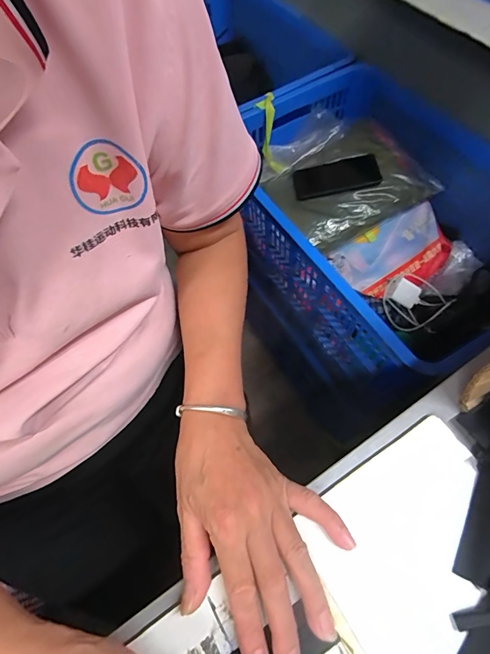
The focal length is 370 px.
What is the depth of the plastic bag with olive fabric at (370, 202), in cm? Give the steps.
Edges: (311, 113), (400, 213)
Real size ≈ 28.8 cm
Size in pixels = sqrt((400 - 311)^2 + (213 - 113)^2) = 134 px
Depth = focal length * real size / size in pixels = 370 * 28.8 / 134 = 79.5 cm
